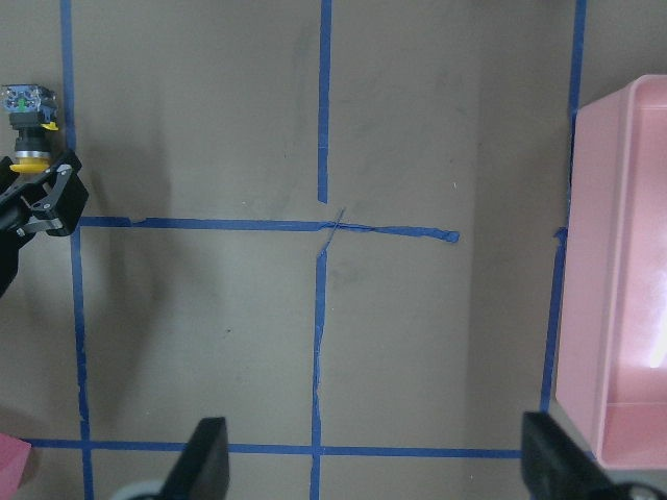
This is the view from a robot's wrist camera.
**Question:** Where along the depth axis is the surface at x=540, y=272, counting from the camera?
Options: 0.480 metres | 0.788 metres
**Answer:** 0.480 metres

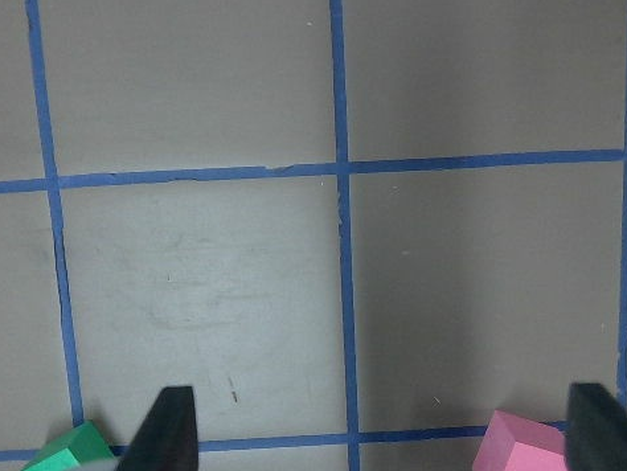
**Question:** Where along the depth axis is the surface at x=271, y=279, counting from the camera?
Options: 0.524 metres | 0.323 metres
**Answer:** 0.524 metres

